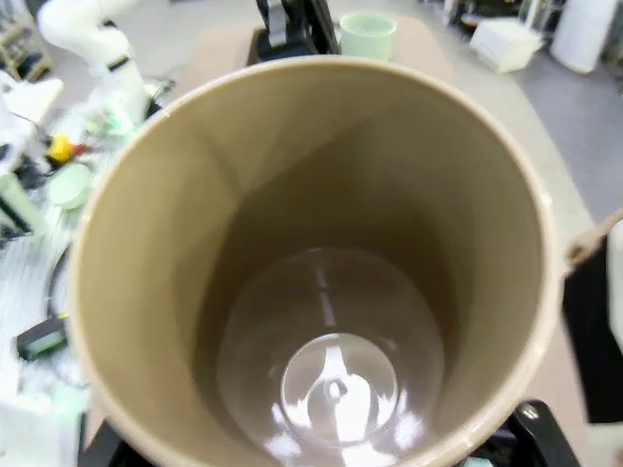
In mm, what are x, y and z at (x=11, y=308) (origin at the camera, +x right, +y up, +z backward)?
(-632, -153, -612)

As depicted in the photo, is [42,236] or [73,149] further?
[73,149]

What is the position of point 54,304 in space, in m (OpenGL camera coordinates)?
(-0.499, -0.134, -0.613)

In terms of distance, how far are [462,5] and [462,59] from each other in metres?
0.631

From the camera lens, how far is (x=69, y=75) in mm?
2548

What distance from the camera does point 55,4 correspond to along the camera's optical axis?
541 mm

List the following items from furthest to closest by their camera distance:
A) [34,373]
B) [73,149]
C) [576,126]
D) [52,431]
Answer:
[576,126]
[73,149]
[34,373]
[52,431]

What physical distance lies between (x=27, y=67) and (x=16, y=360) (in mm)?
3197

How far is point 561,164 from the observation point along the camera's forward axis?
172.2 centimetres

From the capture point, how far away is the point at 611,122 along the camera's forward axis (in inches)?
77.53

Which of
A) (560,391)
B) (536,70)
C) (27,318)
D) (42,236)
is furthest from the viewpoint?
(536,70)

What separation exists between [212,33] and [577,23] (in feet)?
8.823

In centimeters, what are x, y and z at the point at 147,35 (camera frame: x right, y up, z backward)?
(-141.8, 169.5, -276.4)

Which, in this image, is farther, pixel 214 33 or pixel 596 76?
pixel 596 76

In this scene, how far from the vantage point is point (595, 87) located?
86.56 inches

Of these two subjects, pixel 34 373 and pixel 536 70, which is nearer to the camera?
pixel 34 373

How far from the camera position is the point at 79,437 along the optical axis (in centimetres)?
46.6

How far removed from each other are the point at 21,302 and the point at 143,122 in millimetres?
516

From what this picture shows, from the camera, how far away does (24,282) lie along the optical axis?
0.646m

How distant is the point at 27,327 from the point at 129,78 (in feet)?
1.962

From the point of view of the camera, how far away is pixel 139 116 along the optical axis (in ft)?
2.804

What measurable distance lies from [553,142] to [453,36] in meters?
1.251

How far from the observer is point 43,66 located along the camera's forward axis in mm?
2580
